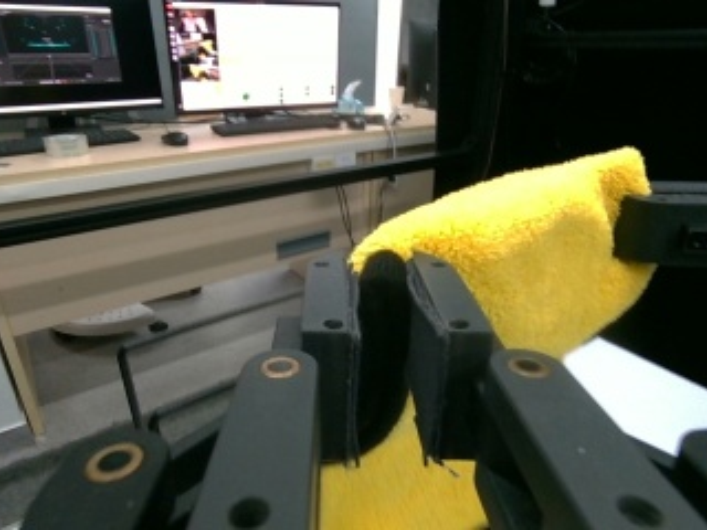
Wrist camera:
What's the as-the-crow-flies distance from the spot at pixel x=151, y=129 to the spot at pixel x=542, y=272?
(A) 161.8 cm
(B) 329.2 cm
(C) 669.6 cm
A
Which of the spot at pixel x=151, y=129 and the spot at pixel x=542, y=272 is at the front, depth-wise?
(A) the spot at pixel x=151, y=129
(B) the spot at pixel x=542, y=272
B
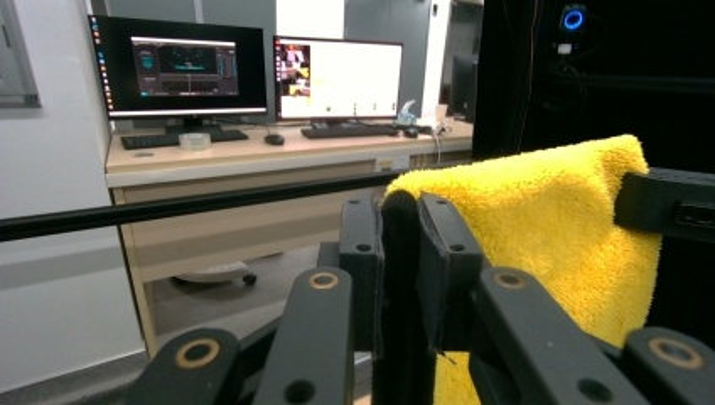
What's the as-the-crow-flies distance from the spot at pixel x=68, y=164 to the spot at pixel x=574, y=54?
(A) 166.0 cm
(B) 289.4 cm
A
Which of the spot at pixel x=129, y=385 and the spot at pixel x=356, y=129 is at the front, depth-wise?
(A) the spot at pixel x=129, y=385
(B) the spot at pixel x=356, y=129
A
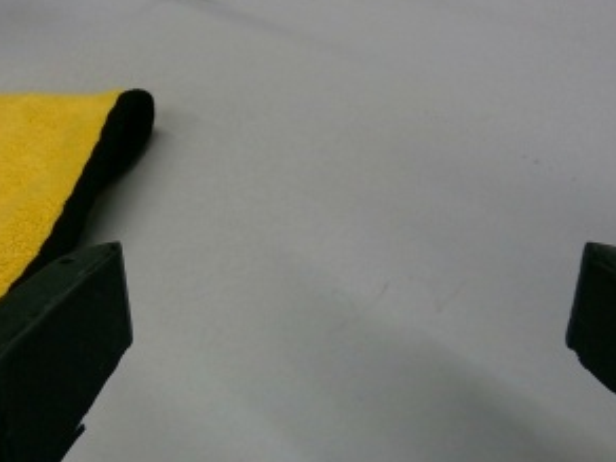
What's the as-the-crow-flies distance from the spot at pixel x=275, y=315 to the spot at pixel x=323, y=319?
1.7 cm
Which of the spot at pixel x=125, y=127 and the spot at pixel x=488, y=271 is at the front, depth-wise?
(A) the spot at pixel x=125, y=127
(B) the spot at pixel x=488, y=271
B
